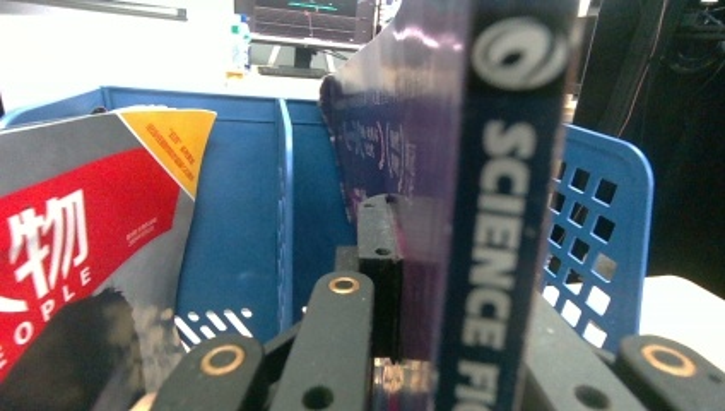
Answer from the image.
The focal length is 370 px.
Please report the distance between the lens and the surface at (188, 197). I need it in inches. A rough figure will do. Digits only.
7
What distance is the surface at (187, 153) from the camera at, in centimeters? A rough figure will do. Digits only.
17
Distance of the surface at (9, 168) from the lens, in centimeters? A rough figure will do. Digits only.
9
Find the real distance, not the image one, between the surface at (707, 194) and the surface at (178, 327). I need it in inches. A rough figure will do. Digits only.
67
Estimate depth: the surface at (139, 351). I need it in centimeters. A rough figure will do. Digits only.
18
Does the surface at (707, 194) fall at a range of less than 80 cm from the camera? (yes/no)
no
